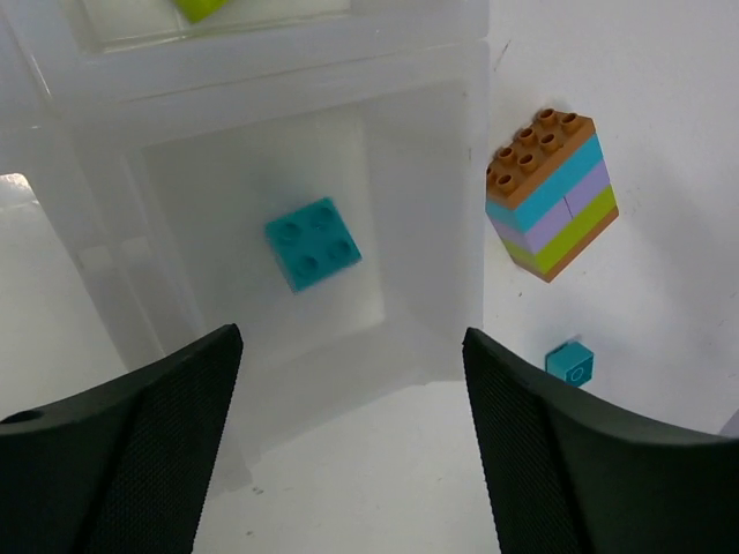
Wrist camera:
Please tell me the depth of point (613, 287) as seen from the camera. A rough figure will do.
approx. 0.37 m

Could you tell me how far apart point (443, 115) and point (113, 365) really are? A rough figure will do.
approx. 0.18 m

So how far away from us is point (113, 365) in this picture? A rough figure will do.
approx. 0.21 m

